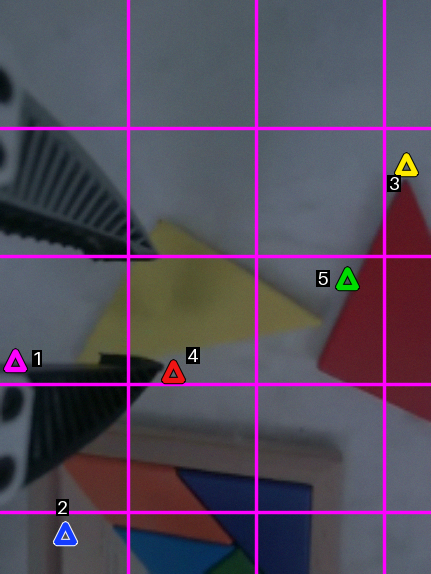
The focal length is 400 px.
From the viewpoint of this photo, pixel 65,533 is 16.6 cm away.
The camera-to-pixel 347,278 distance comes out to 14.7 cm.
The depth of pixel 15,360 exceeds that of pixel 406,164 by 2.9 cm.
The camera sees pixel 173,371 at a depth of 15.9 cm.
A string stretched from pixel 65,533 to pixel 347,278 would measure 15.2 cm.
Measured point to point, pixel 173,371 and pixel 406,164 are 11.4 cm apart.
